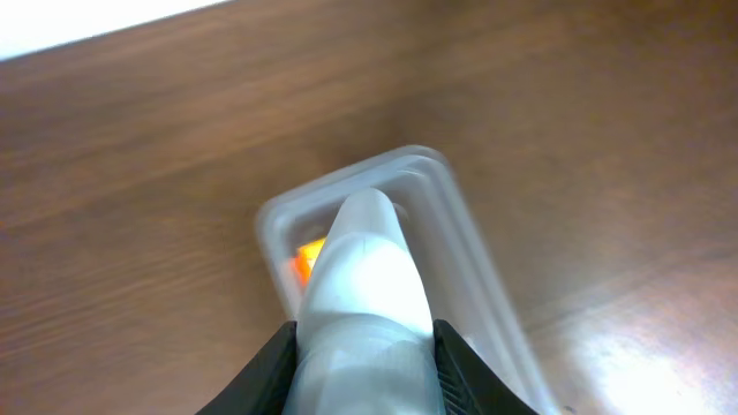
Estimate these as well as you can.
### Quick one: depth of the point at (x=582, y=193)? Tell me briefly.
About 15.0 in.

### What's the range from the camera to the point at (x=660, y=55)? Tell me briefly.
Looks like 16.3 in.

### Can you tell me whether the point at (x=368, y=357) or the point at (x=588, y=210) is closer to the camera? Tell me briefly.
The point at (x=368, y=357) is closer to the camera.

